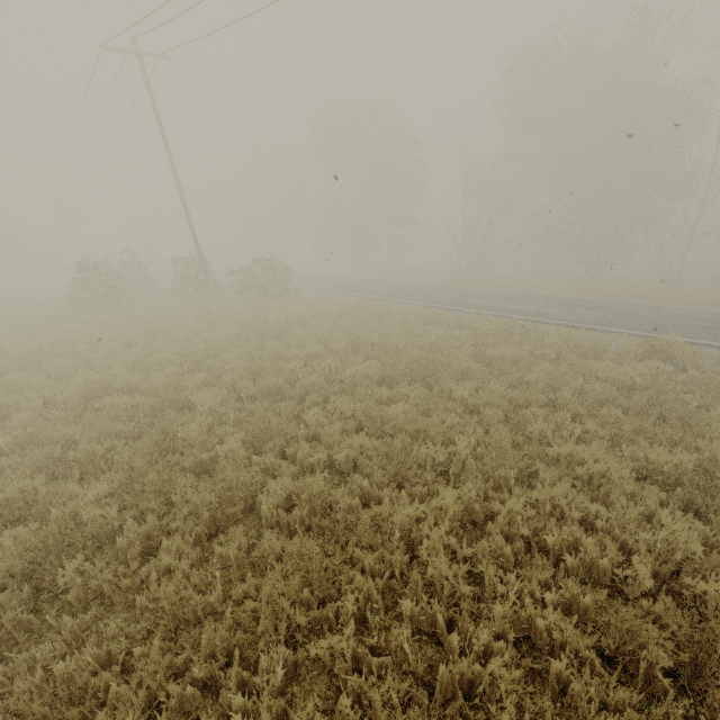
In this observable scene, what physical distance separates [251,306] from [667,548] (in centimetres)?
1712

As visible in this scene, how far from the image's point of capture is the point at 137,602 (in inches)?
142

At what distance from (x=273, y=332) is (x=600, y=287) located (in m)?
20.5

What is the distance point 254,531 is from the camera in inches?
191

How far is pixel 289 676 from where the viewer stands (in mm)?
3221

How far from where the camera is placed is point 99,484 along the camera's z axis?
552cm

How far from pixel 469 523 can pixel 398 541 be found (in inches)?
43.6

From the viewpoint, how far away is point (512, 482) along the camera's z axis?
5.26m

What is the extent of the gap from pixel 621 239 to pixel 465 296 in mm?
17204

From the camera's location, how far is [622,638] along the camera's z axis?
319 cm

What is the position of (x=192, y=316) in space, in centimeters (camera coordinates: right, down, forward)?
(-749, -194, 1614)

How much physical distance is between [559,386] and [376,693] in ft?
24.4

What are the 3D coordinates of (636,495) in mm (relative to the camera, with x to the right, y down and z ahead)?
(3767, 1849, 4910)

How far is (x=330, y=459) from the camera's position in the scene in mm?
6266

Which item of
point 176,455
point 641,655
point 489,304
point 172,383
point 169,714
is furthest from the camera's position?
point 489,304

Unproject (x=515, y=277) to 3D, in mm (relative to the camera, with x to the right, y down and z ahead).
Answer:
(12802, -6794, 29578)

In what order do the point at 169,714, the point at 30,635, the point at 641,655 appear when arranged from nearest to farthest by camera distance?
the point at 169,714, the point at 641,655, the point at 30,635

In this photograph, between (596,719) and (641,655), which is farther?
(641,655)

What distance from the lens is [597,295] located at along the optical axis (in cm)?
2095

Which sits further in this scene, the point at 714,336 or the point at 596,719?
the point at 714,336

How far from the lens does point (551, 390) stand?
8.34 metres

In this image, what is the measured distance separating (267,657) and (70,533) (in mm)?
2915
